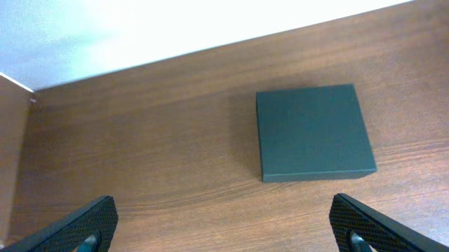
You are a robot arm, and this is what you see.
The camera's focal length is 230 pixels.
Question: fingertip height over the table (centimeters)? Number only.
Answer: 41.8

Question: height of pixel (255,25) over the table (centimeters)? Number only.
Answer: 4.0

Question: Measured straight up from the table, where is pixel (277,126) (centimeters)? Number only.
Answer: 8.6

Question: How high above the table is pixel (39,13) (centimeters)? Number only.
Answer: 21.3

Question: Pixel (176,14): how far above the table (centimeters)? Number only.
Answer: 13.0

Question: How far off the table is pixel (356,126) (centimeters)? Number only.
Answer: 8.4

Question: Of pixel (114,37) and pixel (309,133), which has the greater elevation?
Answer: pixel (114,37)

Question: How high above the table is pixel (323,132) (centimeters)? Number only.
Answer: 8.5

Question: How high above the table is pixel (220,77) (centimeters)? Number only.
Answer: 0.0

